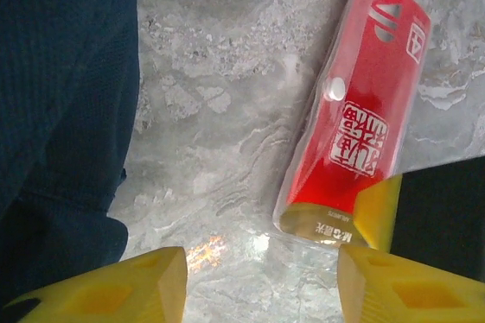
Operator: The red packet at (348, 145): still ahead of the fingertips after they advance 5 inches in the direction they face? Yes or no?
Robot: No.
Operator: left or right of the gripper, the red packet?
Robot: Right.
